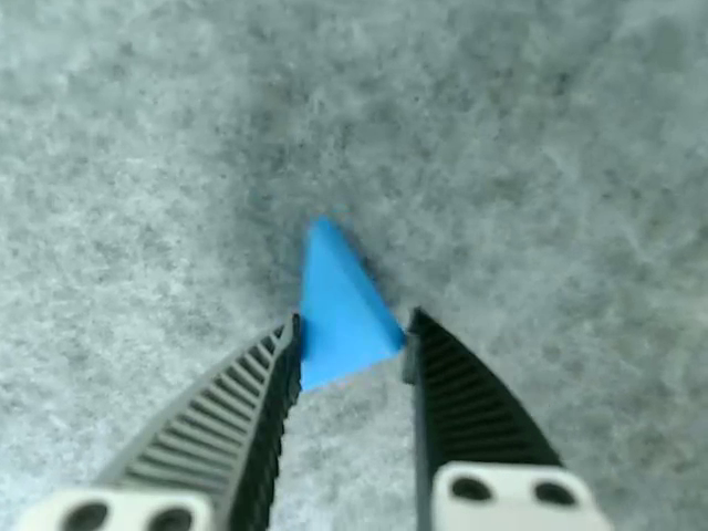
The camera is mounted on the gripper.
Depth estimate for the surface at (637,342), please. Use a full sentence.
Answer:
The distance between the lens and the surface at (637,342) is 125 millimeters.
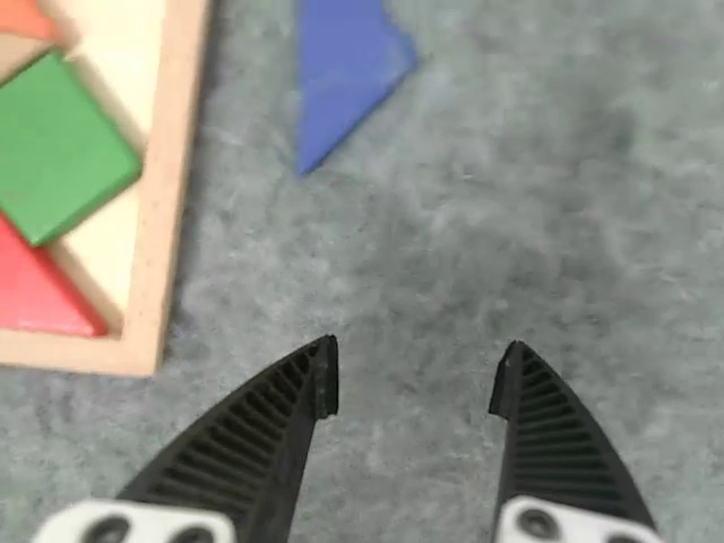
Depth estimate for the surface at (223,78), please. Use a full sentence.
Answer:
The distance between the lens and the surface at (223,78) is 153 millimeters.
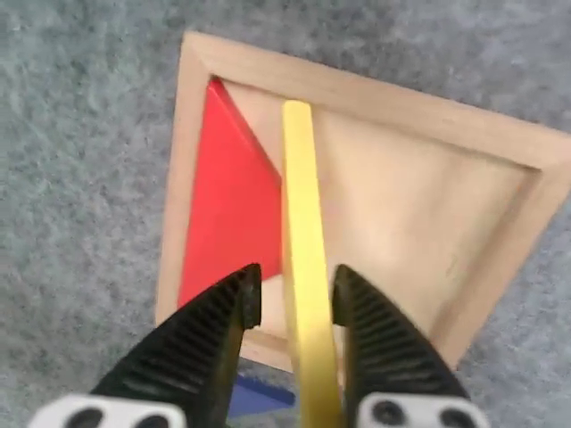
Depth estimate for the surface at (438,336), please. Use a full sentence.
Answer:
The distance between the lens and the surface at (438,336) is 179 millimeters.
